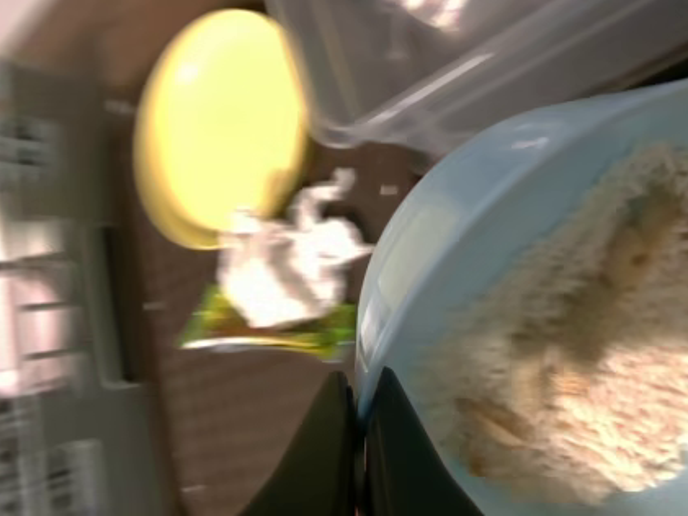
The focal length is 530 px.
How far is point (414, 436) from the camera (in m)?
0.068
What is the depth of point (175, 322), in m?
0.450
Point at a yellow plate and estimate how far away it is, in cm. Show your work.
Pixel: (221, 139)
Opposite edges: (220, 12), (220, 229)
Apparent span = 229 - 12 = 217 px
Physical span ~ 17.1 cm
Distance = focal length * physical span / apparent span = 530 * 17.1 / 217 = 41.8 cm
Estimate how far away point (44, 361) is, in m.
0.417
